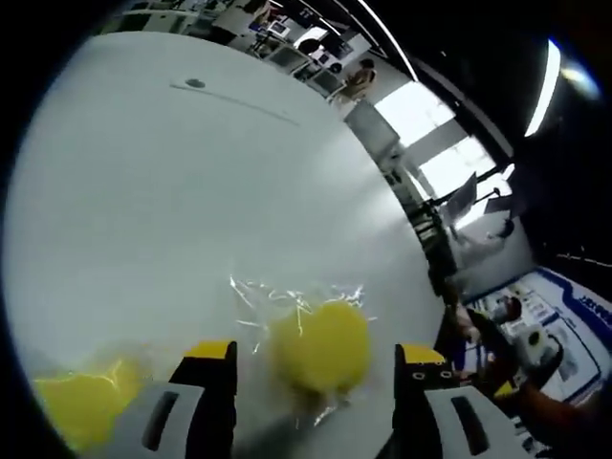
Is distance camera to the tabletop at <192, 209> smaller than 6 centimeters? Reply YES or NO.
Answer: NO.
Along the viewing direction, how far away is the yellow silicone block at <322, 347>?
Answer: 12.6 centimeters.
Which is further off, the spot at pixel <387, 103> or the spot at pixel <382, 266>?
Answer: The spot at pixel <387, 103>.
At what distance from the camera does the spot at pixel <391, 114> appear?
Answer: 378.3 centimeters.
